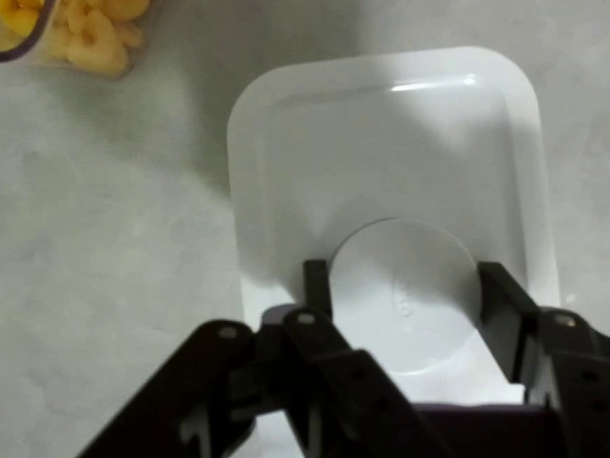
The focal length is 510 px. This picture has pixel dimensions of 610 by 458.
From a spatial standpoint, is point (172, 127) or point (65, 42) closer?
point (65, 42)

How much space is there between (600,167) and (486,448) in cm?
35.6

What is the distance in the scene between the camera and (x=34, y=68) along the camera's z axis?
0.35 m

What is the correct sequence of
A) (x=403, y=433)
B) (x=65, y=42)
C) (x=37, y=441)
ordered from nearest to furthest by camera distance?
(x=403, y=433) → (x=65, y=42) → (x=37, y=441)

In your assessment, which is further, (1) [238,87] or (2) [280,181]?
(1) [238,87]

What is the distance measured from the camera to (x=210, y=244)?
1.243 ft

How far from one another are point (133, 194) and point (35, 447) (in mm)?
223

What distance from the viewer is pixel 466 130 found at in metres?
0.18

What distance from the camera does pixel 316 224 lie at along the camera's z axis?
0.587 ft

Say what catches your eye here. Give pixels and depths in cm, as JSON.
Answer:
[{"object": "round button", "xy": [404, 301], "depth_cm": 16.7}, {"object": "container", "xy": [1, 53], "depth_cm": 20.4}]

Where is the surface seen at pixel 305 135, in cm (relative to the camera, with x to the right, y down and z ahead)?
(0.0, -3.2, 17.7)

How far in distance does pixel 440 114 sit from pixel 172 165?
237 mm

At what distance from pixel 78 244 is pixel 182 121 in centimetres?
11.9

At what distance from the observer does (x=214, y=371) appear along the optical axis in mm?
103

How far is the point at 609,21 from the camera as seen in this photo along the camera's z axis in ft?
1.16

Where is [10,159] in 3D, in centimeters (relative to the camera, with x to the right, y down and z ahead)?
(-20.7, -4.9, 36.3)

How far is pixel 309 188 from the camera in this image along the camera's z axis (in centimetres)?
17.8

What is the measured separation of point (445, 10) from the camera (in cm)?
34.9
